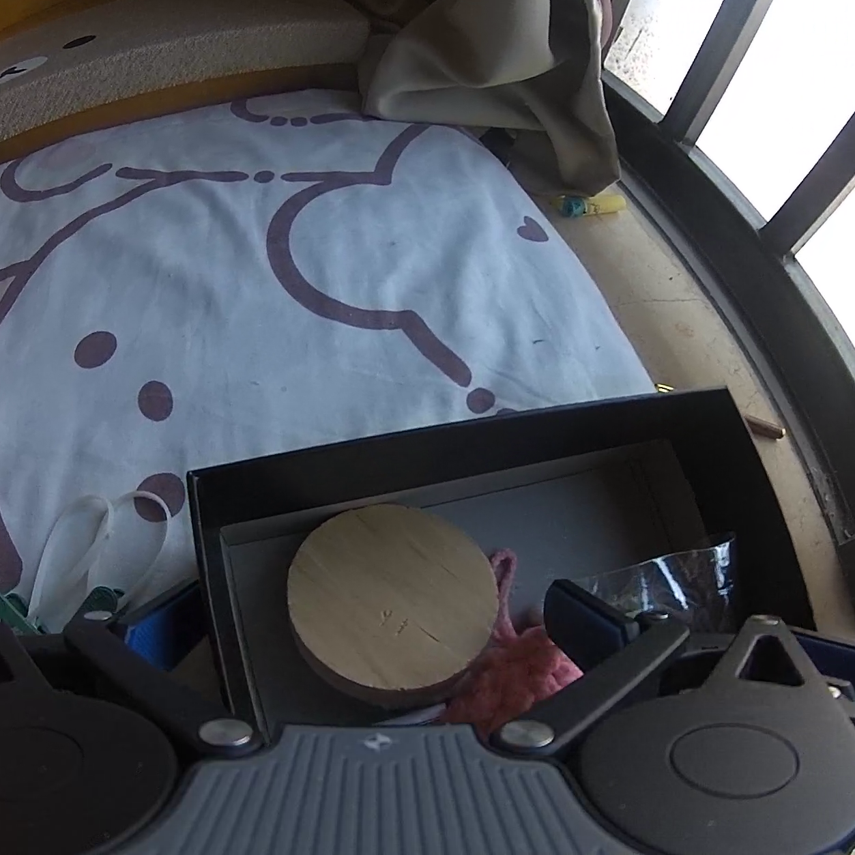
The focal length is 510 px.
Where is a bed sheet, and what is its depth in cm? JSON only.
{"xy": [113, 311], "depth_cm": 21.2}
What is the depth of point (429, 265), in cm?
25.1
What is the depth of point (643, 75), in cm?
30.9
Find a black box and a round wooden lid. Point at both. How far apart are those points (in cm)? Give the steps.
Black box: pixel (595, 486), depth ≈ 20.6 cm
Round wooden lid: pixel (390, 591), depth ≈ 14.6 cm
Difference in the image plane ≈ 9.5 cm
Depth difference = 20.6 - 14.6 = 6.0 cm
Distance = sqrt(difference in the image plane^2 + depth difference^2) = sqrt(9.5^2 + 6.0^2) = 11.2 cm
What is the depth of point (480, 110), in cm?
31.8
